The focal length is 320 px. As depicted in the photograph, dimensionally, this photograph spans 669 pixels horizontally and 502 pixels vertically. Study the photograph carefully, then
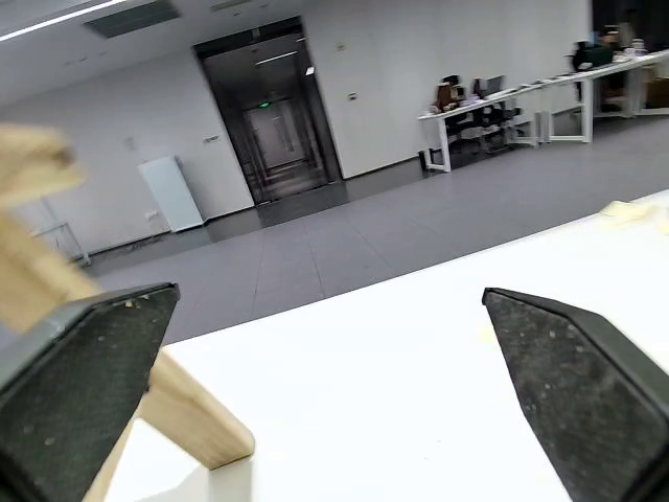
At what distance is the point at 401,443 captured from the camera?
22.2cm

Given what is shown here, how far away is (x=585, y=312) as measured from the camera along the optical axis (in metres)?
0.067

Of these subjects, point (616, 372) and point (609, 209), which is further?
point (609, 209)

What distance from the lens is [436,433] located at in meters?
0.223

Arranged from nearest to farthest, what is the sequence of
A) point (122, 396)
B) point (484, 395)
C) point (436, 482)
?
point (122, 396)
point (436, 482)
point (484, 395)

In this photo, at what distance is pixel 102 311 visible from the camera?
0.069 m

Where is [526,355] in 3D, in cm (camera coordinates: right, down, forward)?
(4.9, 2.1, 8.0)

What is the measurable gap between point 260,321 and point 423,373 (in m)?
0.226

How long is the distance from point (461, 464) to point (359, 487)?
6.6 centimetres

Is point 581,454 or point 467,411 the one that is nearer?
point 581,454

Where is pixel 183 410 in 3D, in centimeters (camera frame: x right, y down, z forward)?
(-9.5, 9.0, 20.3)

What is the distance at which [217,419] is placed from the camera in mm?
216

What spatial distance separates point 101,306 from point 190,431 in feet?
0.588

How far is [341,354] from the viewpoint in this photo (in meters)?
0.325

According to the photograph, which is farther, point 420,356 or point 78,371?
point 420,356

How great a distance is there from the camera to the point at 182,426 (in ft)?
0.684

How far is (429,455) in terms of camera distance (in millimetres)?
210

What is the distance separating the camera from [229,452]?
228 millimetres

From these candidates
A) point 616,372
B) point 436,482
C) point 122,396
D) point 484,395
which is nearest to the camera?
point 616,372

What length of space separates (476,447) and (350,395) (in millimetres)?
101

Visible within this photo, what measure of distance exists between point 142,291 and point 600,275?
45.8 centimetres

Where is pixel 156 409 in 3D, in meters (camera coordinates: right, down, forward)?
(-0.110, 0.087, 0.198)

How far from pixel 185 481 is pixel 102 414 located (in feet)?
0.670
